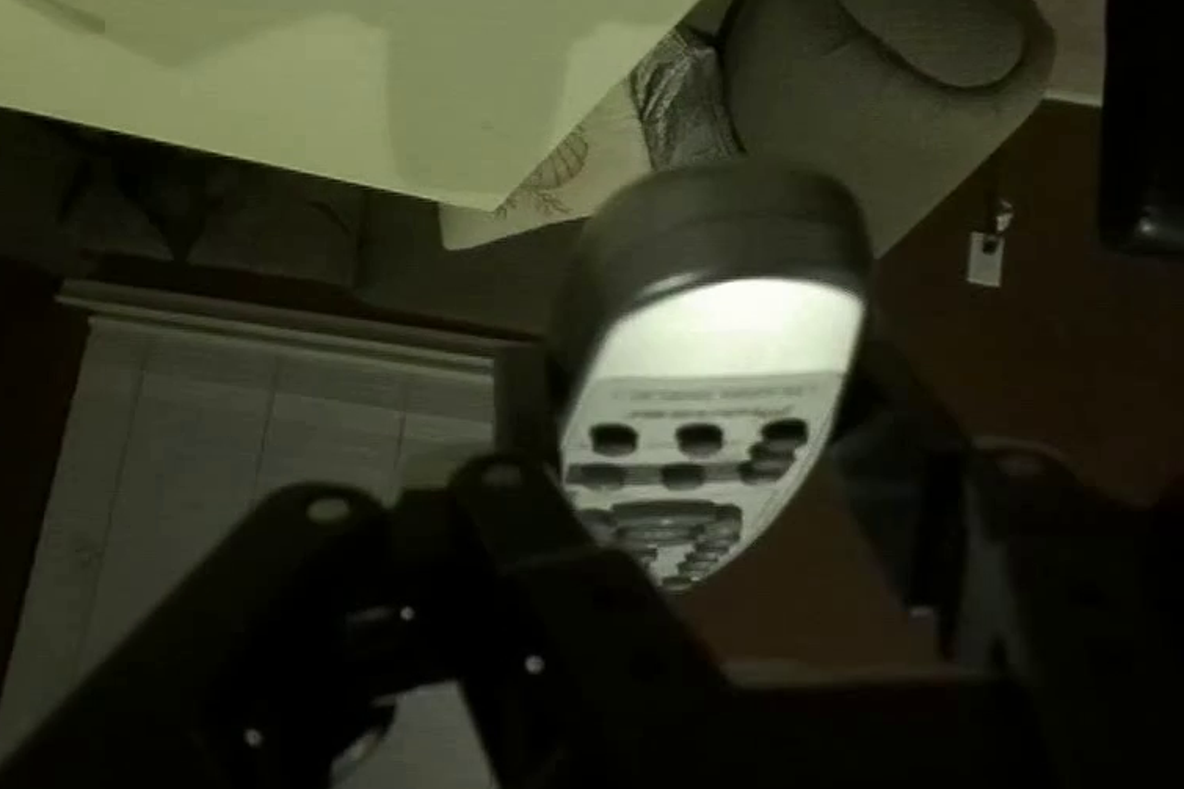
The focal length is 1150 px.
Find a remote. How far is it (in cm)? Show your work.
Position in the image: (717, 375)
Edges: (554, 318), (838, 413)
Apparent size = √((838 - 554)² + (413 - 318)²) = 299 px
Physical size ≈ 3.9 cm
Distance = focal length · physical size / apparent size = 1150 · 3.9 / 299 = 15.0 cm
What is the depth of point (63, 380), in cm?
227.3
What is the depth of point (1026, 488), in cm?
12.3
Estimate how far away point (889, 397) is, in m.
0.147
